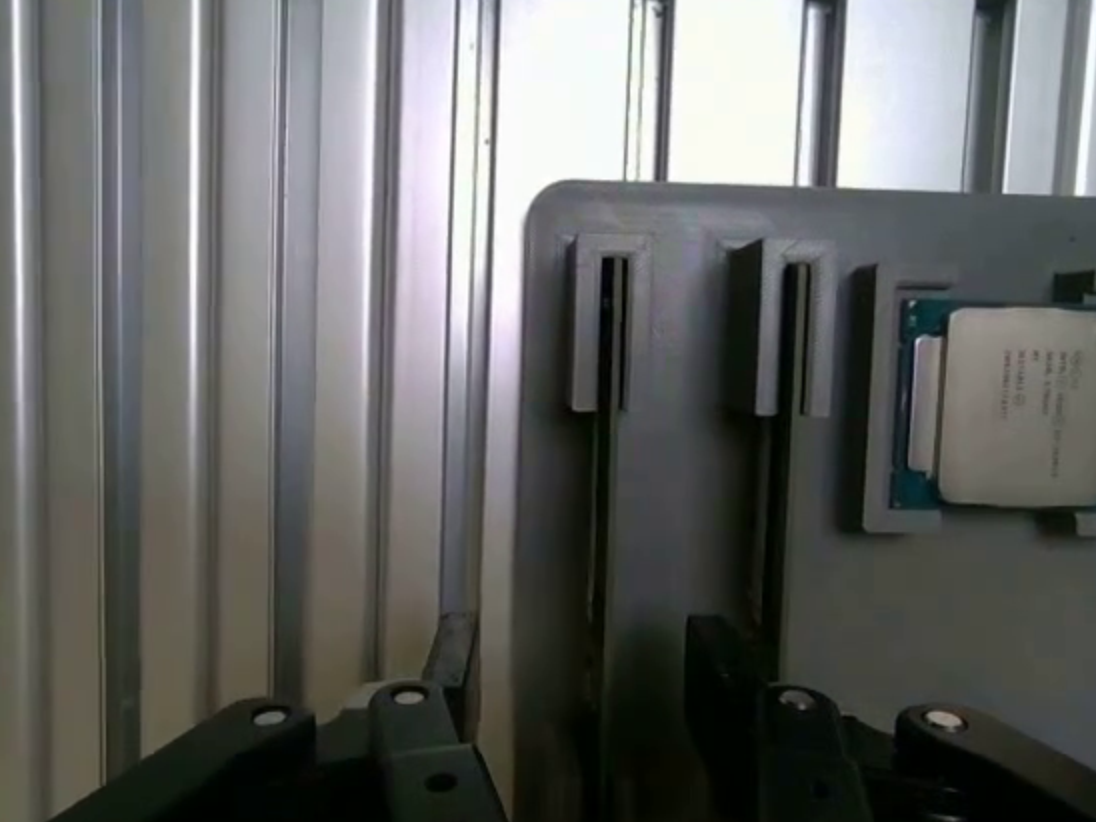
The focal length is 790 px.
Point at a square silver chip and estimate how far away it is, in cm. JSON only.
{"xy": [1031, 373], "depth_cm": 16.4}
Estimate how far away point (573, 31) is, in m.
0.177
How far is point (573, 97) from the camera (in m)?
0.178
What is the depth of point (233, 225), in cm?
17.9
